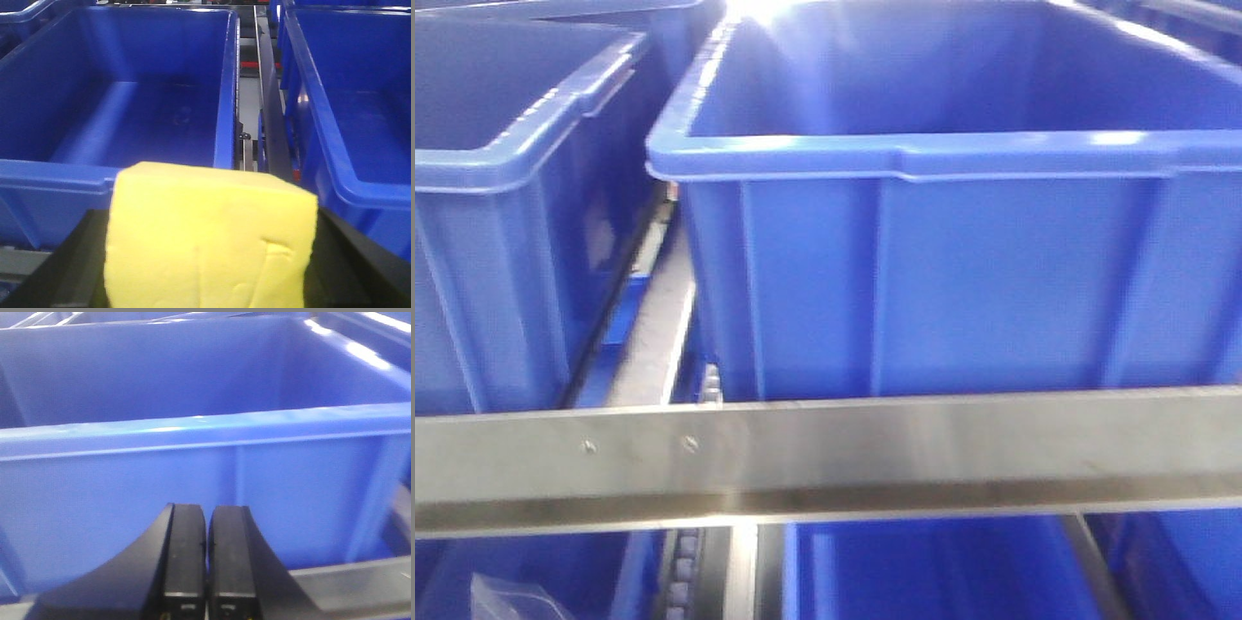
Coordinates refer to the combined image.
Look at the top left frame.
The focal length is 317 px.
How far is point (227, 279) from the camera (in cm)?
8.1
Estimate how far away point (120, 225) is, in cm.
7.9
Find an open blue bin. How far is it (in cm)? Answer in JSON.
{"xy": [148, 109], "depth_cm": 66.6}
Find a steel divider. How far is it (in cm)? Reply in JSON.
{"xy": [272, 128], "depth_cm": 56.1}
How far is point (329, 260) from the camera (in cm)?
8.6
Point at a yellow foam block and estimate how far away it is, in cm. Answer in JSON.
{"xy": [208, 238], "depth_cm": 7.8}
